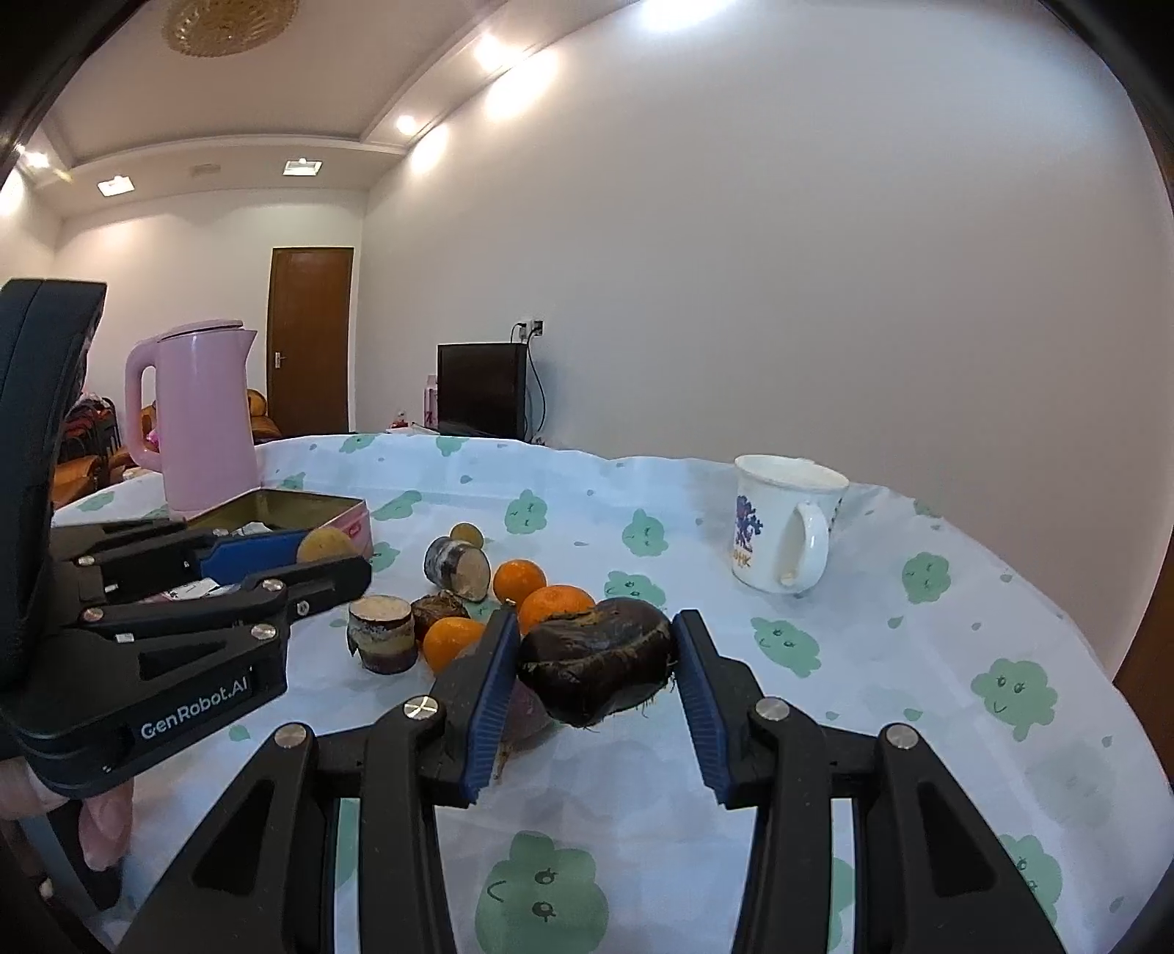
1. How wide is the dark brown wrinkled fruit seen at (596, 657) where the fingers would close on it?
4 centimetres.
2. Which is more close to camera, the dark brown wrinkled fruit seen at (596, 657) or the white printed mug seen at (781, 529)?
The dark brown wrinkled fruit.
